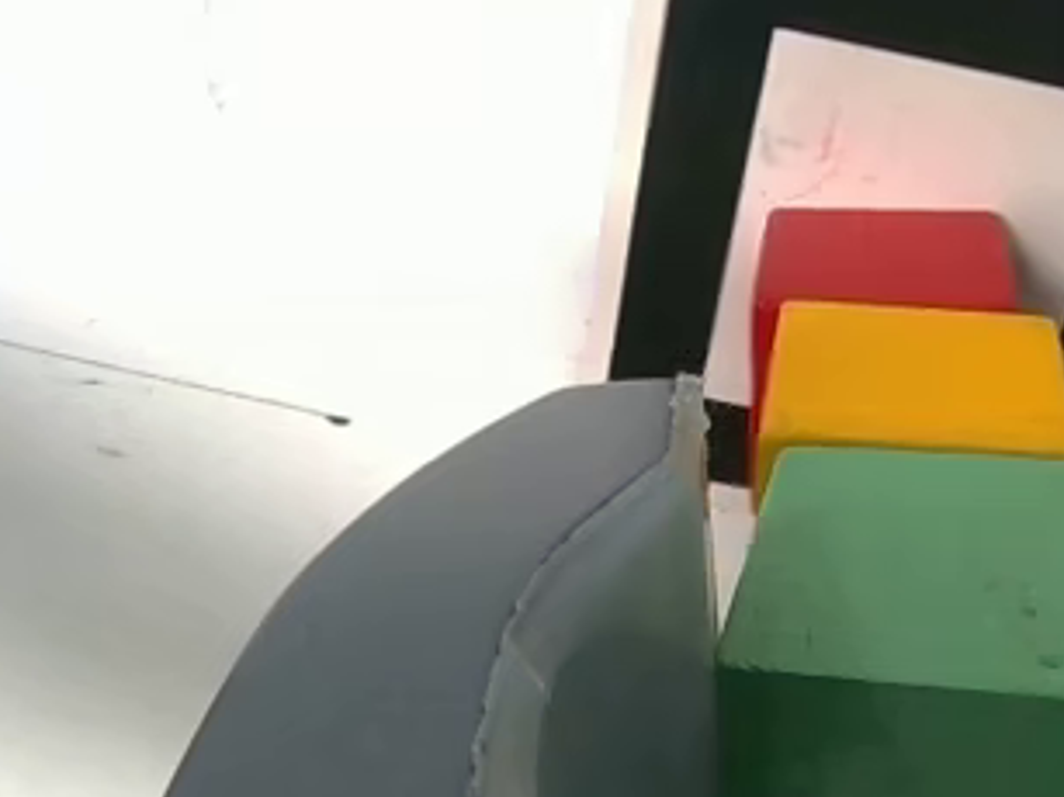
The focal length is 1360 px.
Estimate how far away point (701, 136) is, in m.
0.23
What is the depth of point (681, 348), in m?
0.25
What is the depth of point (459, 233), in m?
0.25
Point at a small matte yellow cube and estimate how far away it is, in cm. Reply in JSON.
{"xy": [923, 379], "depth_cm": 17.8}
